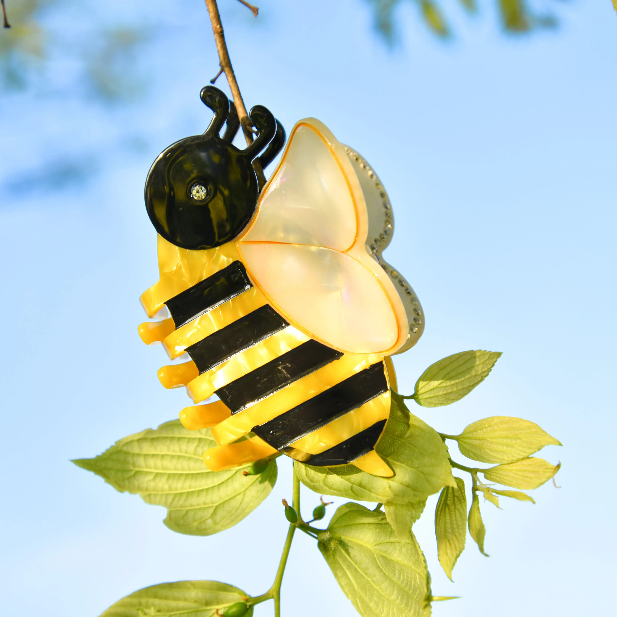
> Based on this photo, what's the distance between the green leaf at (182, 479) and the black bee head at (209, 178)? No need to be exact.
Approx. 0.09 m.
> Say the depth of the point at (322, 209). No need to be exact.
Approx. 0.24 m.
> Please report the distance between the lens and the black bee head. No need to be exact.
Approx. 0.24 m.
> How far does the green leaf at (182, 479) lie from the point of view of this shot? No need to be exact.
Approx. 0.27 m.
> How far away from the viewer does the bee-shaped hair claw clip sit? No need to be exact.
Approx. 0.24 m.
